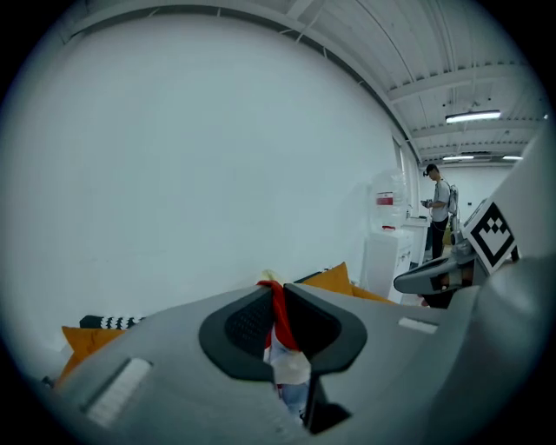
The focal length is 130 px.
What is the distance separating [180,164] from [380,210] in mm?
1323

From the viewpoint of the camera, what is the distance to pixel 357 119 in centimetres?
97.0

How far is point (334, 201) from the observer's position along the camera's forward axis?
2.703 feet

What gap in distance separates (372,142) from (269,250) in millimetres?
1554

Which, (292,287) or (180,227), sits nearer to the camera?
(292,287)

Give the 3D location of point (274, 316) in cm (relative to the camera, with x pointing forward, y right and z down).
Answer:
(9.7, -0.1, 8.3)

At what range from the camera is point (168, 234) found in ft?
1.37

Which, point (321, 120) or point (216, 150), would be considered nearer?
point (216, 150)

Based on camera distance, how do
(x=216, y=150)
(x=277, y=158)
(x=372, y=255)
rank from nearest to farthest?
1. (x=216, y=150)
2. (x=277, y=158)
3. (x=372, y=255)

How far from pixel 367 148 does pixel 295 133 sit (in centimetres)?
91.1

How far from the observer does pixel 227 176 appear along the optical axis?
0.51 m

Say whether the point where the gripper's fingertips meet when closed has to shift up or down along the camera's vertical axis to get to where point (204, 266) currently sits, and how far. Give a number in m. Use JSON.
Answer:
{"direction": "down", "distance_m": 0.140}

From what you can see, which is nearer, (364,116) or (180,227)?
(180,227)

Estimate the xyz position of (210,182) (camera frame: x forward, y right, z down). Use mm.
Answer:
(481, -259, -150)

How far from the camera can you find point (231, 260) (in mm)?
539

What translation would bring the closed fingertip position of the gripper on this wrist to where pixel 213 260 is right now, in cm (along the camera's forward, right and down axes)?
(39.3, -26.7, 11.6)

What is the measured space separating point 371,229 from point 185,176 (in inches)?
54.94

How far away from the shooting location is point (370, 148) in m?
1.08

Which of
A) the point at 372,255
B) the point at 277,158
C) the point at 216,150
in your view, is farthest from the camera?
the point at 372,255

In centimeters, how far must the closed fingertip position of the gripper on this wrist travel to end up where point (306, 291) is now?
2.6

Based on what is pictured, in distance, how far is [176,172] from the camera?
0.42 meters

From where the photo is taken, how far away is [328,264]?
0.84m

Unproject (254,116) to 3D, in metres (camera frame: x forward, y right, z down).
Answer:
(0.535, -0.104, -0.498)

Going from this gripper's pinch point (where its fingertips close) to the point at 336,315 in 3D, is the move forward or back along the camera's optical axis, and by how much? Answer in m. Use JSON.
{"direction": "back", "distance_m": 0.052}

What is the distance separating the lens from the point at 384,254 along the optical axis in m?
0.85

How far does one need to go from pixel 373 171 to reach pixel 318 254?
1.09 meters

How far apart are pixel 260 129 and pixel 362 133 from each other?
3.650ft
